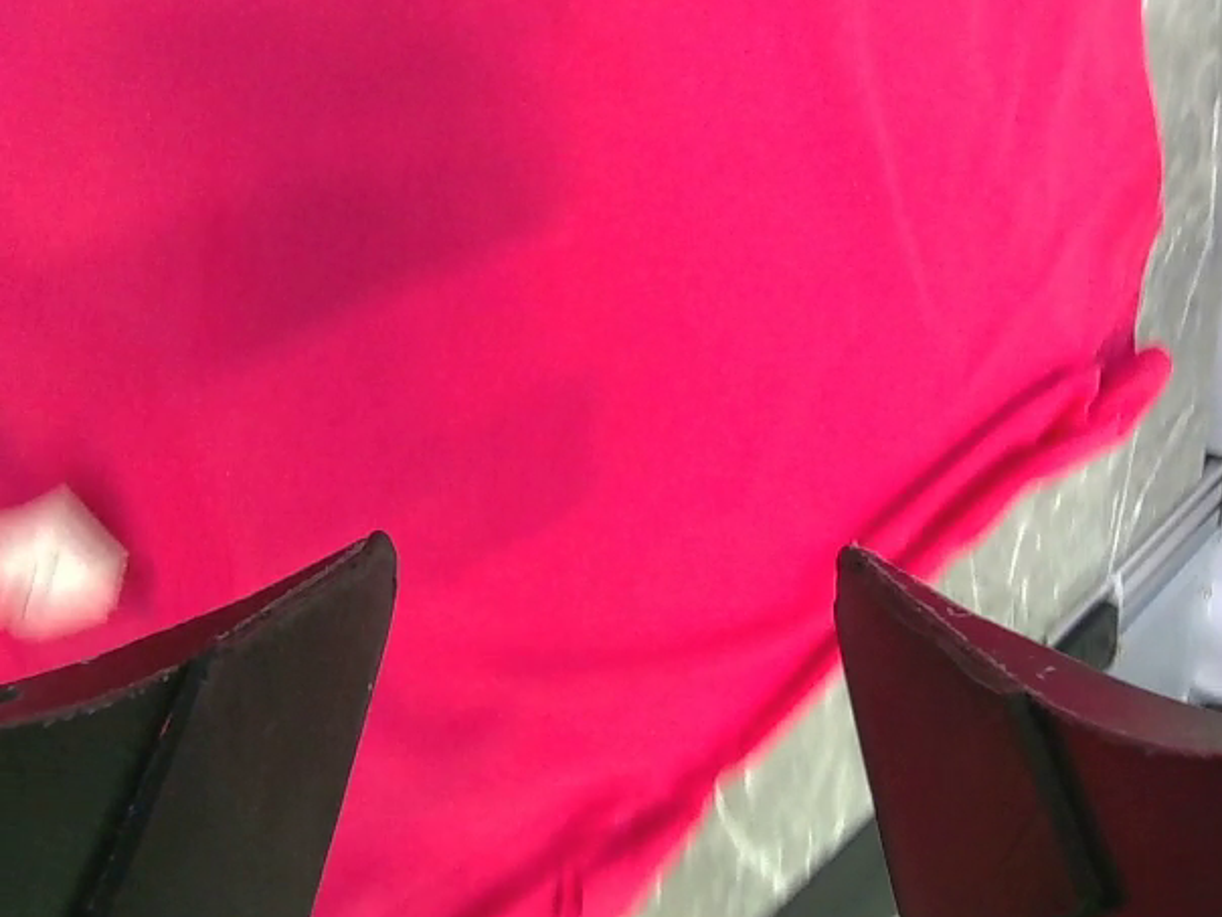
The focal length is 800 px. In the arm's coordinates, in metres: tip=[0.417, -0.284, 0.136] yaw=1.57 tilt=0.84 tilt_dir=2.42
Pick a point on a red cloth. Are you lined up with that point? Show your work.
Red cloth: pixel (632, 294)
Going straight down, the gripper lands at: (401, 437)
Error right in the picture ≈ 0.083 m
Error up in the picture ≈ 0.040 m
Picture right, in the arm's axes = (cos(yaw), sin(yaw)) = (cos(1.57), sin(1.57)) = (0.001, 1.000)
Picture up, in the arm's axes = (-sin(yaw), cos(yaw)) = (-1.000, 0.001)
Move = error right × picture right + error up × picture up = 0.083 × (0.001, 1.000) + 0.040 × (-1.000, 0.001) = (-0.040, 0.083) m
Goal = tip + move = (0.417, -0.284) + (-0.040, 0.083) = (0.377, -0.201) m
Distance to move = √((-0.040)² + 0.083²) = 0.092 m
Lined up (within 0.02 m)? 0.092 ≥ 0.02, so no
